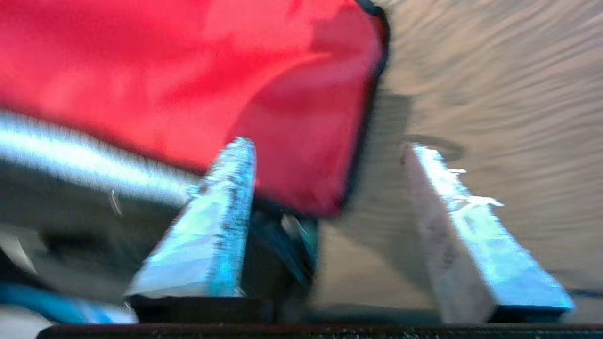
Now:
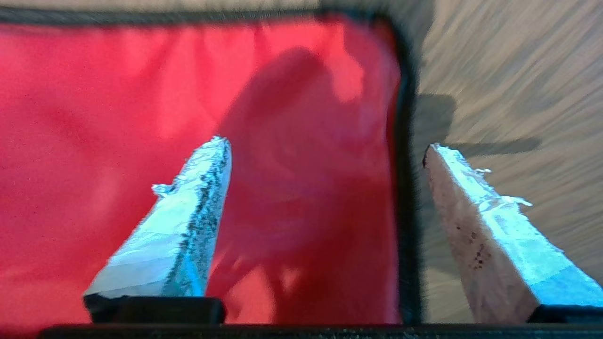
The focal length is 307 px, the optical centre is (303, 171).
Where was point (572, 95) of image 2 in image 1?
[479, 99]
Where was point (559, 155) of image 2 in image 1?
[464, 143]
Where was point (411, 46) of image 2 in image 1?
[389, 31]
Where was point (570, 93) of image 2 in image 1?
[477, 98]
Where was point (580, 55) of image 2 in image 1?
[487, 73]
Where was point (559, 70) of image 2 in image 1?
[474, 79]
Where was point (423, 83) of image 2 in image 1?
[391, 60]
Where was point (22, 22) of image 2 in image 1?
out of view
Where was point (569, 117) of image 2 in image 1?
[474, 116]
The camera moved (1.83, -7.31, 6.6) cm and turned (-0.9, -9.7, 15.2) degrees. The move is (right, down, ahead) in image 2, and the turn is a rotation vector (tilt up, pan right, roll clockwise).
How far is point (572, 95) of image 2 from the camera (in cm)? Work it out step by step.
Same point in image 1: (479, 99)
Lens distortion: small
Without the rotation = (479, 99) rotated by (0.9, 9.7, -15.2) degrees = (526, 29)
Shift in y = 29 - 95 = -66 px
Pixels from centre = 29 - 171 = -142 px
Depth = (focal length * move down - pixels from centre * move ahead) / shift = (307 * (-7.31) - (-142) * 6.6) / (-66) = (-2244.17 - (-937.2)) / (-66) = -1306.97 / (-66) = 19.8 cm
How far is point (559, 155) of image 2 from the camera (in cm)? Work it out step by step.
Same point in image 1: (464, 143)
Lens distortion: small
Without the rotation = (464, 143) rotated by (0.9, 9.7, -15.2) degrees = (522, 81)
Shift in y = 81 - 155 = -74 px
Pixels from centre = 81 - 171 = -90 px
Depth = (focal length * move down - pixels from centre * move ahead) / shift = (307 * (-7.31) - (-90) * 6.6) / (-74) = (-2244.17 - (-594)) / (-74) = -1650.17 / (-74) = 22.3 cm
